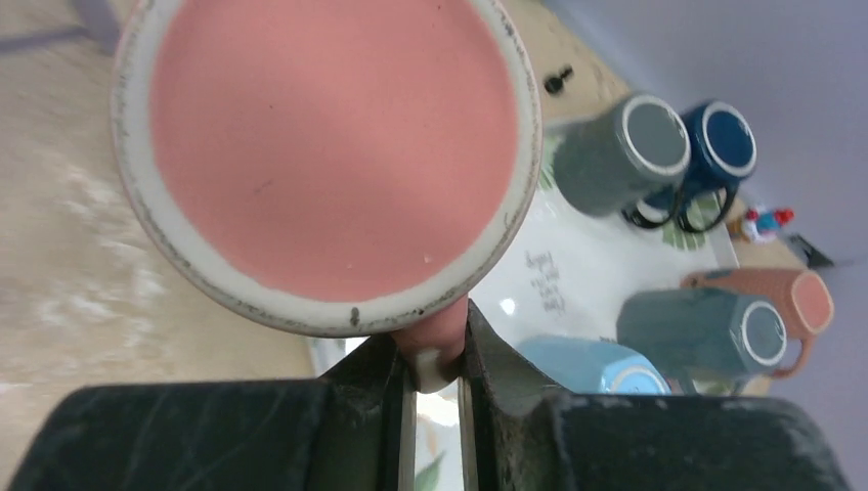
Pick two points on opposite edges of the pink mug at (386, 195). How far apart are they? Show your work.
True size ~ 6.0 cm
Endpoints: (129, 195), (531, 195)
Size in the image = 531 - 129 = 402 px
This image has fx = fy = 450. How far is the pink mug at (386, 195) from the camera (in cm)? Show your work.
Distance from the camera = focal length * true size / size in the image = 450 * 6.0 / 402 = 6.7 cm
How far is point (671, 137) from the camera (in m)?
0.374
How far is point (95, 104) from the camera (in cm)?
32.1
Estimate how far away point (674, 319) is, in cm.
36.7
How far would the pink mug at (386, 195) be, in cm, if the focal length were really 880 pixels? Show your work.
Distance from the camera = focal length * true size / size in the image = 880 * 6.0 / 402 = 13.1 cm
